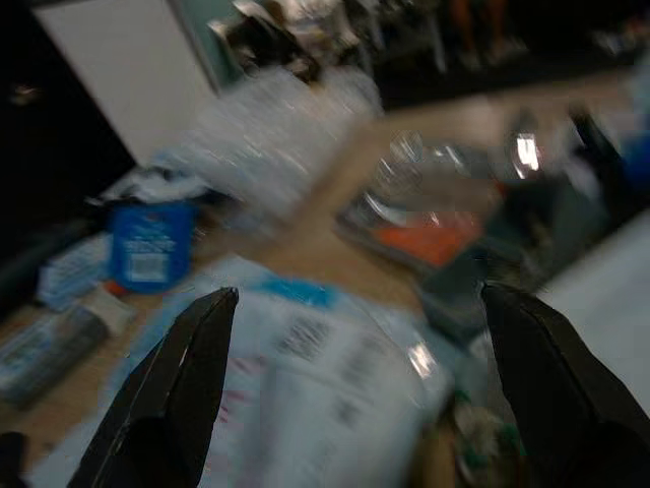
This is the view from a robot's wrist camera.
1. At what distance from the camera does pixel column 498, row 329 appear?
10.2 centimeters.
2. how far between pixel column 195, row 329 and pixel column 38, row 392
~36.7 centimeters
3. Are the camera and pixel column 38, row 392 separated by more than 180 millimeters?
Yes
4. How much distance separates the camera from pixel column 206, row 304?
9.4 centimeters, roughly.
